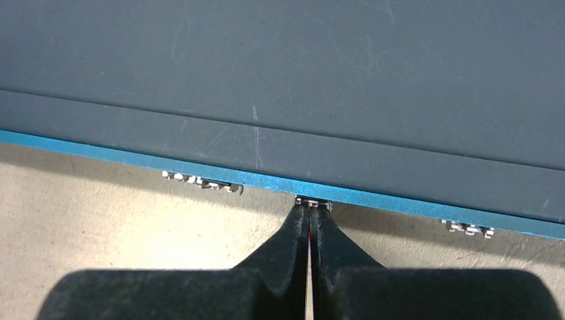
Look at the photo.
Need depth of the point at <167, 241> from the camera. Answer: 18.0 cm
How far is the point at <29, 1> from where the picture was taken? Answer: 14.4 cm
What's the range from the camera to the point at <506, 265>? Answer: 14.0 cm
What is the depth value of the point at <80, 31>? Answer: 13.9 cm
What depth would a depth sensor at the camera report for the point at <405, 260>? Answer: 15.1 cm
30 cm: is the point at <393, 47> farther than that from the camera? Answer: no
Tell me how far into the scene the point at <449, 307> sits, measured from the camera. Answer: 3.2 cm
